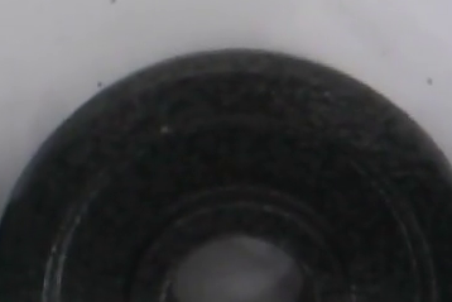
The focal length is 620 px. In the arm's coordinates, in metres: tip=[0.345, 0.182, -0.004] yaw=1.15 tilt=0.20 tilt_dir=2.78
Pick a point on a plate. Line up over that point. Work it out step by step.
Plate: pixel (236, 120)
Spot straight below the gripper: (230, 234)
Gap right in the image ~ 0.001 m
Gap up in the image ~ 0.025 m
Image right, in the arm's axes = (cos(yaw), sin(yaw)) = (cos(1.15), sin(1.15)) = (0.408, 0.913)
Image up, in the arm's axes = (-sin(yaw), cos(yaw)) = (-0.913, 0.408)
Move = gap right * image right + gap up * image up = 0.001 * (0.408, 0.913) + 0.025 * (-0.913, 0.408) = (-0.022, 0.011) m
Target = tip + move = (0.345, 0.182) + (-0.022, 0.011) = (0.323, 0.193) m
Distance to move = sqrt((-0.022)**2 + 0.011**2) = 0.025 m
Already lined up (within 0.02 m)? 0.025 >= 0.02, so no
